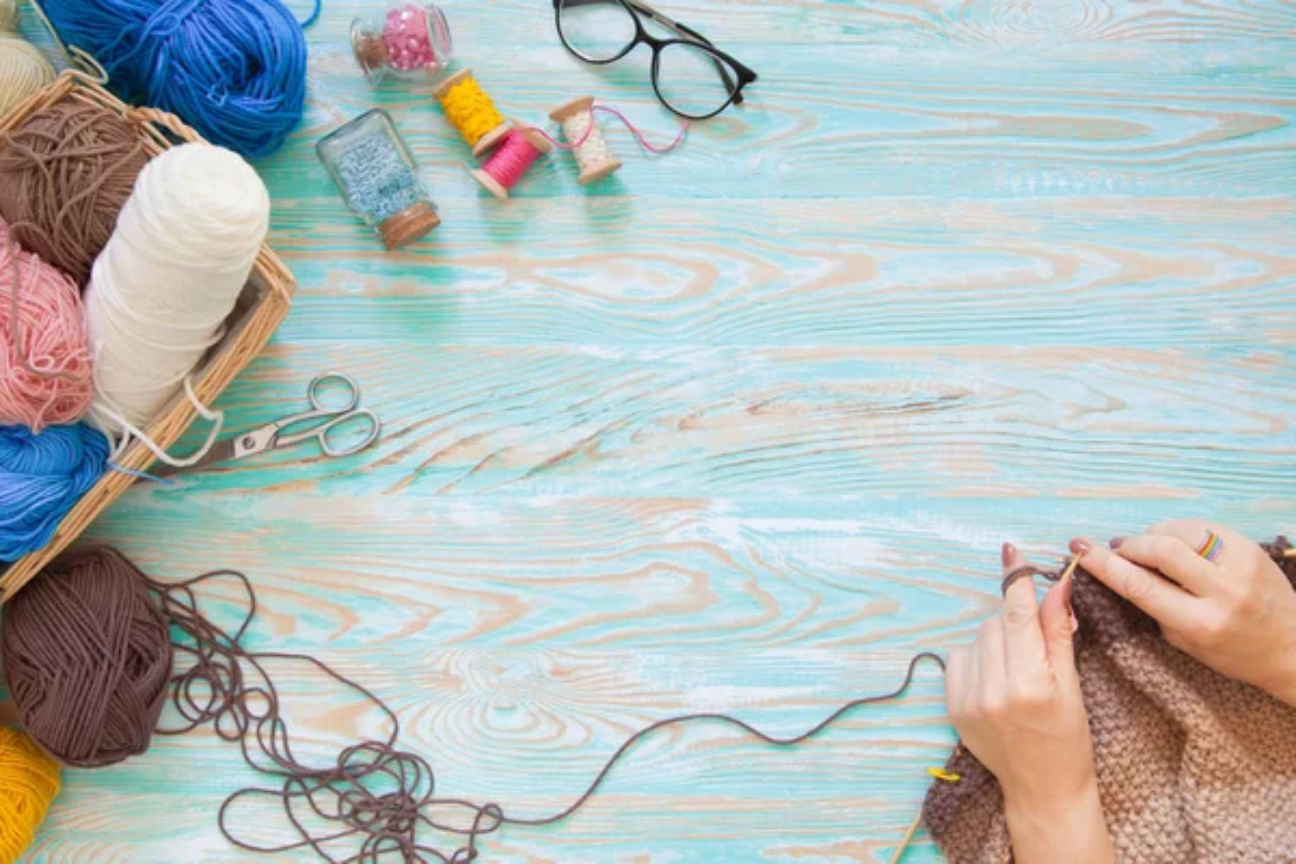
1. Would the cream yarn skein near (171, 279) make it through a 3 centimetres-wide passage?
No
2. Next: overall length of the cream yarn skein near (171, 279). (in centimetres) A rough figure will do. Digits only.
16
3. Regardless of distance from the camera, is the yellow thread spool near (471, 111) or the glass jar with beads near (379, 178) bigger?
glass jar with beads
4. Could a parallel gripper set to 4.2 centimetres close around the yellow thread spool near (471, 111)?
Yes
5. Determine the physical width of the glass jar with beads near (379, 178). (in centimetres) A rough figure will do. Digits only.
5
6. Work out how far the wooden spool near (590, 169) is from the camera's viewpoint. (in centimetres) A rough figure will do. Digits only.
100
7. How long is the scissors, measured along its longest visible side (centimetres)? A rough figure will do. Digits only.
13
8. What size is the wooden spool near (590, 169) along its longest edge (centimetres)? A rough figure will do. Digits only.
5
